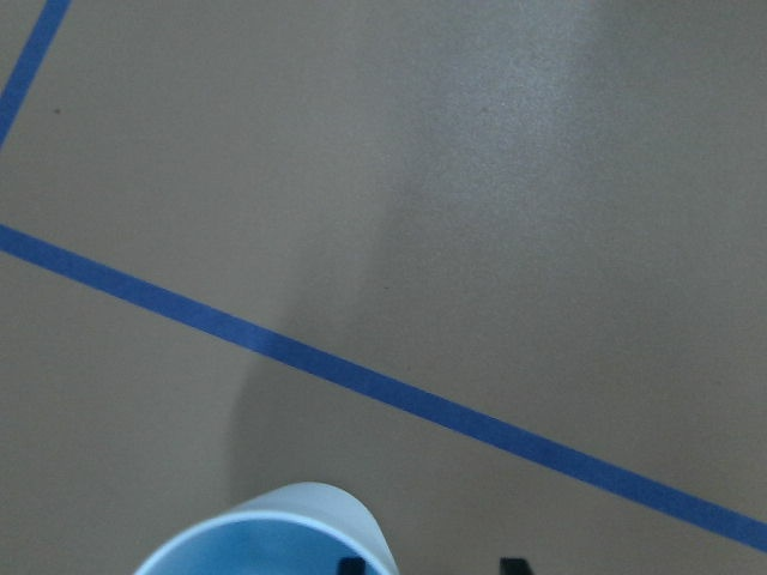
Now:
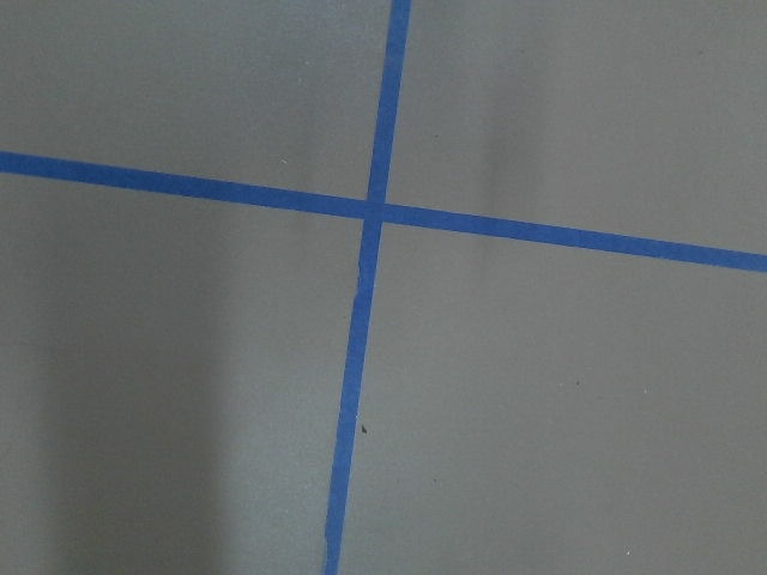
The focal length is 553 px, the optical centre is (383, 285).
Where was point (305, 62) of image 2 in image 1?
out of view
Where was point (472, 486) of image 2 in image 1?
out of view
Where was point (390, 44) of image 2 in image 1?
out of view
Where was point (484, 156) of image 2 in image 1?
out of view
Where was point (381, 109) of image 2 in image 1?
out of view
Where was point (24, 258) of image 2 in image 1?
[447, 548]
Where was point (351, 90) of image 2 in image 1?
out of view
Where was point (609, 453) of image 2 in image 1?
out of view
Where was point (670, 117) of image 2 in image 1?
out of view
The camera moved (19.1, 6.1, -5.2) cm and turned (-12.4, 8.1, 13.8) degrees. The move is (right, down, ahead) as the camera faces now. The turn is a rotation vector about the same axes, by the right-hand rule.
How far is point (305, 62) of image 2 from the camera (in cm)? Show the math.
Match in image 1: out of view, so can't triangulate
Depth by eye ~ 28.4 cm
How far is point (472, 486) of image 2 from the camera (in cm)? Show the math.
Match in image 1: out of view, so can't triangulate
Depth by eye ~ 32.0 cm
